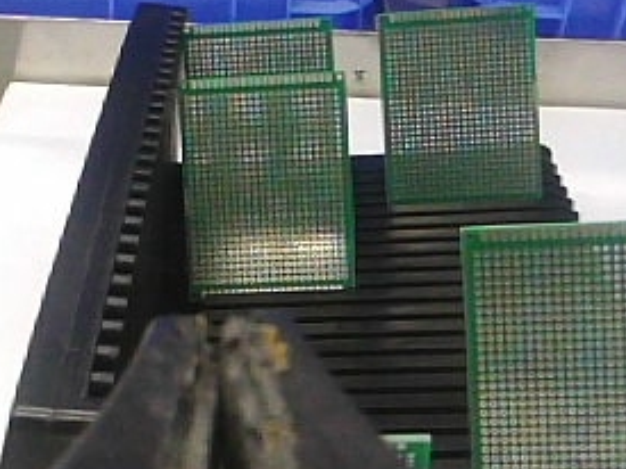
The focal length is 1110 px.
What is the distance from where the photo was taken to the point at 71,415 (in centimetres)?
23.4

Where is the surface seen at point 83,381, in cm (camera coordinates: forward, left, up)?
(24.3, 5.0, -3.2)

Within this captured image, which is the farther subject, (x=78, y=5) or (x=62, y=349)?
(x=78, y=5)

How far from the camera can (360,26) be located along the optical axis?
23.40 inches

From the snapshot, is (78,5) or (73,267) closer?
(73,267)

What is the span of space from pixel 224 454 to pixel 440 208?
1.109 ft

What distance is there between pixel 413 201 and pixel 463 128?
0.035 metres

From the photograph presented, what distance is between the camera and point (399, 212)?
442 millimetres

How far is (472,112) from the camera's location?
44.2cm

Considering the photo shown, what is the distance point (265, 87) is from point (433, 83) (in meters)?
0.080

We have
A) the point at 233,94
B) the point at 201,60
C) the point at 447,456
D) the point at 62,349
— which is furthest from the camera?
the point at 201,60

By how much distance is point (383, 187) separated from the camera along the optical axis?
455 mm

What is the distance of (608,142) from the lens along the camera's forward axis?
1.878 feet

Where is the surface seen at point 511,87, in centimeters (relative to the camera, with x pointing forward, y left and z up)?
(44.0, -7.7, 5.7)

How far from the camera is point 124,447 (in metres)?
0.093

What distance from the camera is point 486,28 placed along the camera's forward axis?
1.426 feet

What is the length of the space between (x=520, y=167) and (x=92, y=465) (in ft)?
1.222

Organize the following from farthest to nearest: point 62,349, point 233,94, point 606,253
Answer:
point 233,94, point 606,253, point 62,349

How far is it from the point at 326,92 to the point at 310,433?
0.303 meters

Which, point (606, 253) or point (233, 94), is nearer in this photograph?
point (606, 253)

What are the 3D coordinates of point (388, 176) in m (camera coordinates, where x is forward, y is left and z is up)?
(0.446, -0.030, 0.023)

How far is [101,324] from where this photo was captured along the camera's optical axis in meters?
0.261

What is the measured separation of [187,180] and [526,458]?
15.1 centimetres
